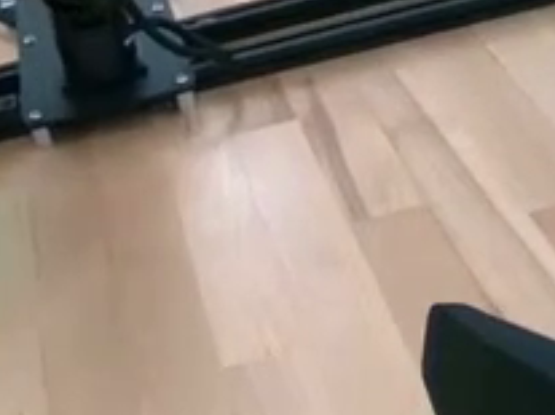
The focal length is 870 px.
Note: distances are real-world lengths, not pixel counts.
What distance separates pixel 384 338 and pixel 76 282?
0.179 meters

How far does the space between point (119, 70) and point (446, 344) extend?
532 mm

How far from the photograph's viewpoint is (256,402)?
43.8 centimetres

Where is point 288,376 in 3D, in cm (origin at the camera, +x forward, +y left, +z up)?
(44.9, -0.3, -8.5)

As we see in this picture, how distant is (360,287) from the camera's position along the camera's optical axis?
0.490 m

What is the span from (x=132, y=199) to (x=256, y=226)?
8.5cm

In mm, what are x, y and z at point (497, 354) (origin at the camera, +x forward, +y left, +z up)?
(98, -22, -15)

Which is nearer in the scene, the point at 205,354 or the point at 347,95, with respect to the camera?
the point at 205,354

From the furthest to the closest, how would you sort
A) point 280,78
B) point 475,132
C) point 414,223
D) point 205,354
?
point 280,78
point 475,132
point 414,223
point 205,354

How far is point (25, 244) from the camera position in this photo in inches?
21.01

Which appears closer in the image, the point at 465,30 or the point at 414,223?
the point at 414,223

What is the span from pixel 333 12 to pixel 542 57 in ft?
0.488

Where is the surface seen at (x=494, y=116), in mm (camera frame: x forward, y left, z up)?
(585, -131, 58)

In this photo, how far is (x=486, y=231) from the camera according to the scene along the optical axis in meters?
0.513

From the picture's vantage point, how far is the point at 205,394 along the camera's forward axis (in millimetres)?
443

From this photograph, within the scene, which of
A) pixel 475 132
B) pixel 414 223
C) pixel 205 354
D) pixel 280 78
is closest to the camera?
pixel 205 354

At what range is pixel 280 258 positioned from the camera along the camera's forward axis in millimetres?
509

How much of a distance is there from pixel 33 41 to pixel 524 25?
1.172 ft

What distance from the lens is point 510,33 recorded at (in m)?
0.649

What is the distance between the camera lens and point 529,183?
1.770 ft

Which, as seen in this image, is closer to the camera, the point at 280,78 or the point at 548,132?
the point at 548,132

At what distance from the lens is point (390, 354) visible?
1.495 feet

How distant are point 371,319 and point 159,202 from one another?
15.9 cm
